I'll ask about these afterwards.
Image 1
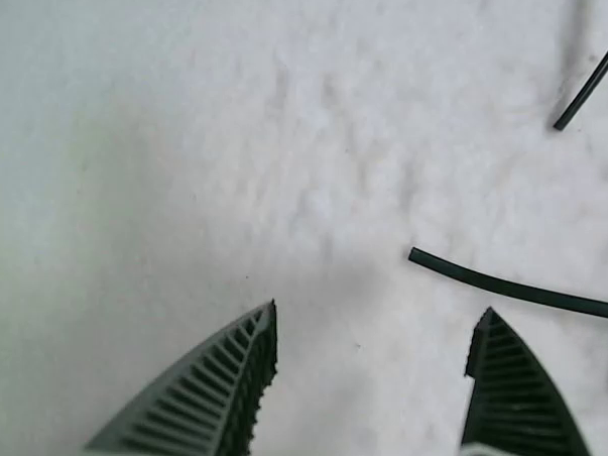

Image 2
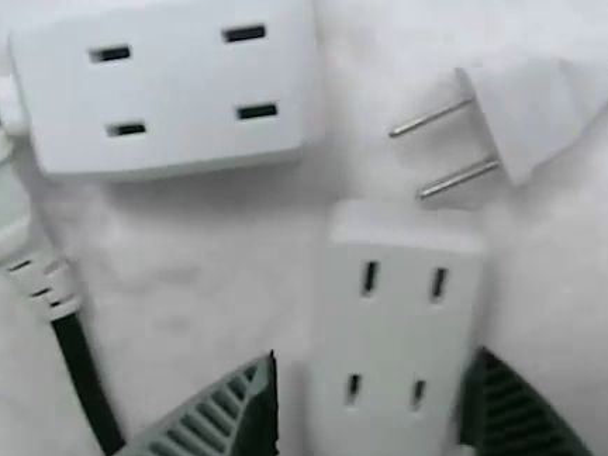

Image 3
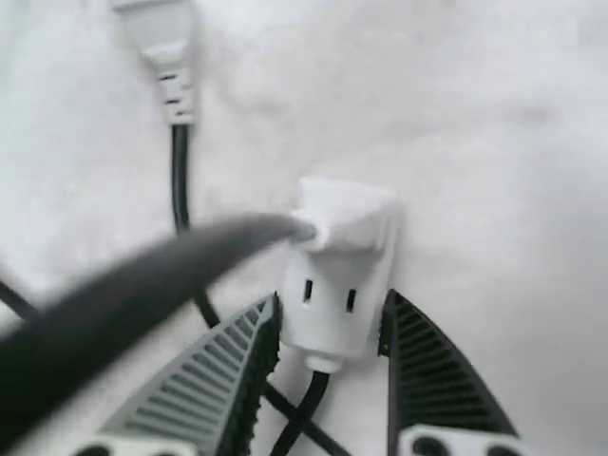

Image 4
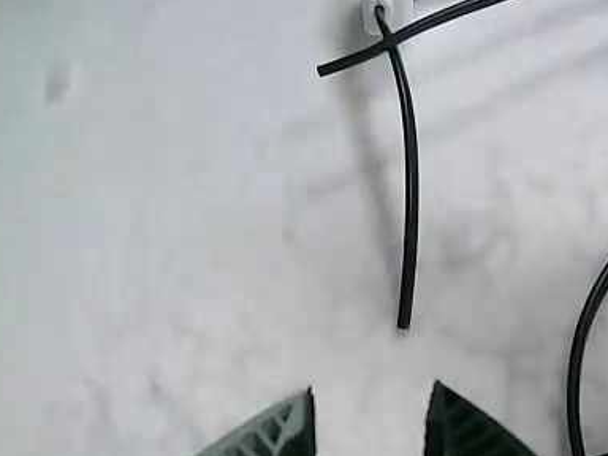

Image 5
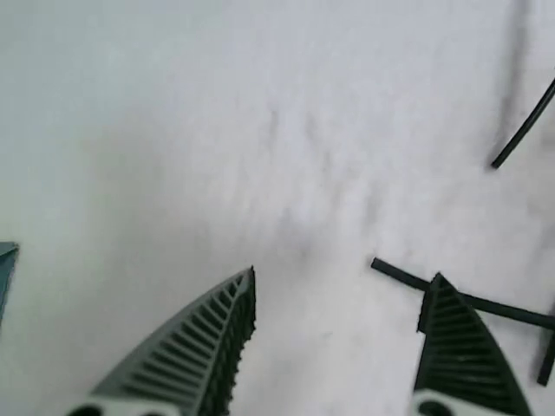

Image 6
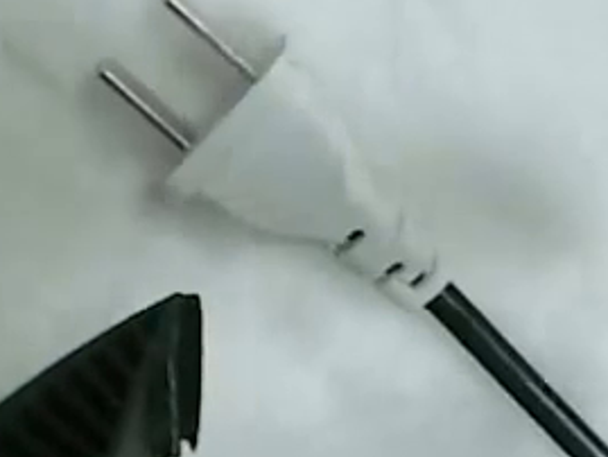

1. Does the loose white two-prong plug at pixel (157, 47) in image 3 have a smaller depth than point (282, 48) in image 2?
No.
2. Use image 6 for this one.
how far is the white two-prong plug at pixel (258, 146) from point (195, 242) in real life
About 0.018 metres.
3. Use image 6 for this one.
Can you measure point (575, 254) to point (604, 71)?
About 0.026 metres.
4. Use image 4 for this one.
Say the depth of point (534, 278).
About 0.204 metres.
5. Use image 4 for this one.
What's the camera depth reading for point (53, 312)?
About 0.250 metres.
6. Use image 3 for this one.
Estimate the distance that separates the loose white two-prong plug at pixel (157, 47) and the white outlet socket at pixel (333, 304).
About 0.088 metres.
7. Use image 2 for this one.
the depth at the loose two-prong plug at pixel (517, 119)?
About 0.106 metres.
